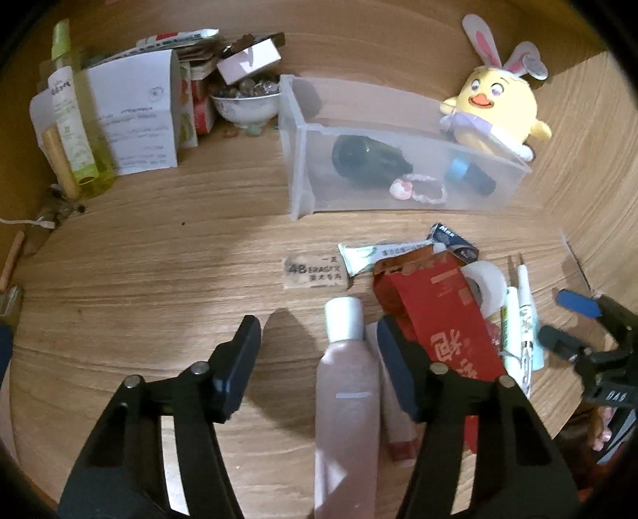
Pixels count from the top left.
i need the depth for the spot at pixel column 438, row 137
313 mm.
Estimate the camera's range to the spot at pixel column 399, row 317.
134 mm.
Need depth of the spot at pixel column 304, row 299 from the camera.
149 mm.
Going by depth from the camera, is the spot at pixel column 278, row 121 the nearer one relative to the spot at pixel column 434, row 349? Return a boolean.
False
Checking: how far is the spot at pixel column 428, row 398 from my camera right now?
63 mm.
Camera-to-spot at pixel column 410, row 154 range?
158 mm.
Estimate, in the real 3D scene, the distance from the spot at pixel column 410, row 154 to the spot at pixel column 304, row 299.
126 mm.
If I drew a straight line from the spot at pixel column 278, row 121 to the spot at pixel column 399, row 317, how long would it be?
284 mm.
